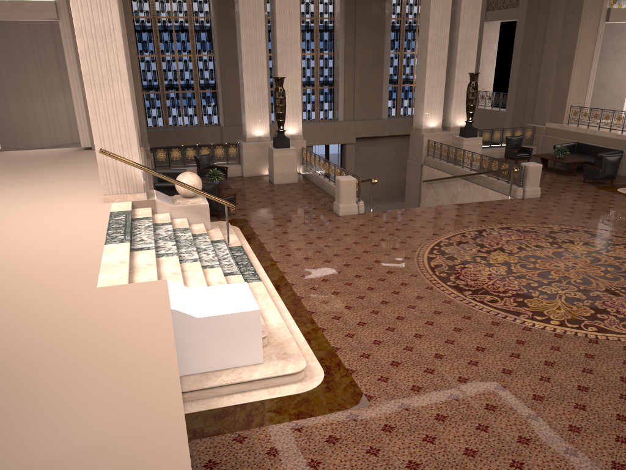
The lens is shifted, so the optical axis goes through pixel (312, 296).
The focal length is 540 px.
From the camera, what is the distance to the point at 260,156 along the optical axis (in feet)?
52.9

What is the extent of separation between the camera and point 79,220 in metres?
8.55

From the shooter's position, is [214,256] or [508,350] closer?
[508,350]

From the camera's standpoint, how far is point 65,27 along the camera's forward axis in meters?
13.8

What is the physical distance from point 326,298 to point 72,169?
7822 mm

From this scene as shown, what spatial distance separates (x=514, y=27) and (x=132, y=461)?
2731 centimetres

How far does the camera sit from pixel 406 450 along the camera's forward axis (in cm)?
493

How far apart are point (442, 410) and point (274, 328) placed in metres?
2.39

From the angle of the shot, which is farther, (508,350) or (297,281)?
(297,281)

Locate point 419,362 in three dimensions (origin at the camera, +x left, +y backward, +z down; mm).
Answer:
(-1246, -6325, 771)

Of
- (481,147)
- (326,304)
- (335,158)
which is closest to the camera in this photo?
(326,304)

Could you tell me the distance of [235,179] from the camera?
1596 cm

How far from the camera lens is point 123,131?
9.17m

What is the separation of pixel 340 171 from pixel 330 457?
9624 millimetres

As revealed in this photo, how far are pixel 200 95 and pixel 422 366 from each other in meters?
19.2

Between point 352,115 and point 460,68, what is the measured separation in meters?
7.11

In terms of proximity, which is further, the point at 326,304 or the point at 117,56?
the point at 117,56

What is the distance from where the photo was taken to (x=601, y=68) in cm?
2314

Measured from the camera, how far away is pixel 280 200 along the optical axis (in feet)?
44.4

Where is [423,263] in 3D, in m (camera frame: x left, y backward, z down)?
(-1.93, -9.35, -0.58)

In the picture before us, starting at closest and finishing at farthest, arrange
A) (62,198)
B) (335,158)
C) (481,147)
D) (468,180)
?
1. (62,198)
2. (468,180)
3. (481,147)
4. (335,158)

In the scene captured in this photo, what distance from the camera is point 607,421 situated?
527 cm

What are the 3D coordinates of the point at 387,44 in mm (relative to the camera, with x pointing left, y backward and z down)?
(-3152, -22854, -10678)
